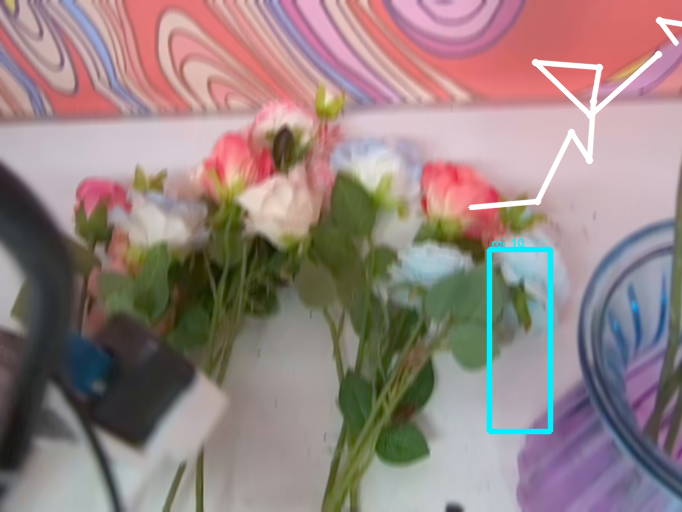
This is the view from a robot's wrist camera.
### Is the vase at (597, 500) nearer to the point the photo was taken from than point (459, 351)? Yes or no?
Yes.

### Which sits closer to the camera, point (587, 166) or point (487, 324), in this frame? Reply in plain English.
Point (487, 324) is closer.

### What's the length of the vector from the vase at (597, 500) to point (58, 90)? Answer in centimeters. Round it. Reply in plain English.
The distance is about 73 centimetres.

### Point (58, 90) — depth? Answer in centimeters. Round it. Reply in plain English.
Point (58, 90) sits about 68 centimetres away.

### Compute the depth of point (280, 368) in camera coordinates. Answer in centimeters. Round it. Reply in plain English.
That's 42 centimetres.

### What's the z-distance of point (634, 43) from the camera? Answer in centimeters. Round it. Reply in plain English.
Somewhere near 49 centimetres.

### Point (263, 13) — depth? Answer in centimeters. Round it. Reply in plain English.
About 55 centimetres.

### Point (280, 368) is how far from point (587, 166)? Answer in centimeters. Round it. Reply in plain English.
Approximately 34 centimetres.

